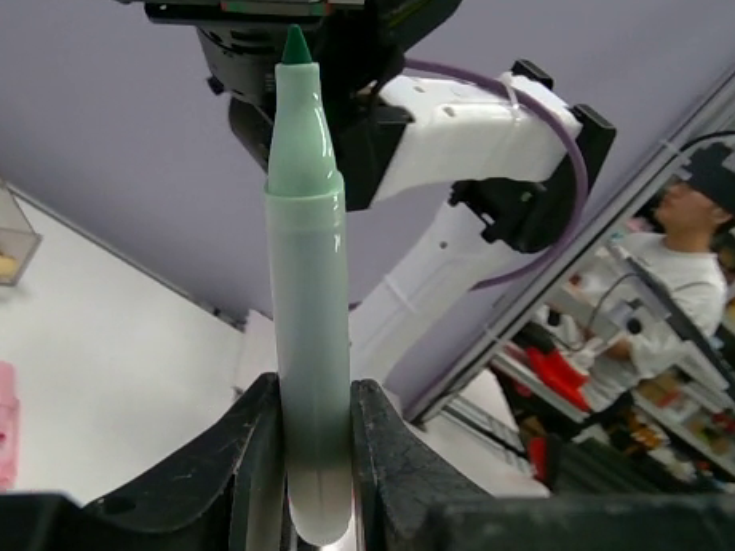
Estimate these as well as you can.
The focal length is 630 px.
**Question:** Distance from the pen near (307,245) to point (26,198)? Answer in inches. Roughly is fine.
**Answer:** approximately 30 in

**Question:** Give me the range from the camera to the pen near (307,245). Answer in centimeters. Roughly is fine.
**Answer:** approximately 10 cm

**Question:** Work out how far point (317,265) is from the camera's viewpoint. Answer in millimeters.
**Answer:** approximately 106 mm

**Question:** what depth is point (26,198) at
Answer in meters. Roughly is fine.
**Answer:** approximately 0.75 m

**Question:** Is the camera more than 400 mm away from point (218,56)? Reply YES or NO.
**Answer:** NO

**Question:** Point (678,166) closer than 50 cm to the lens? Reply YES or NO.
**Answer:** NO

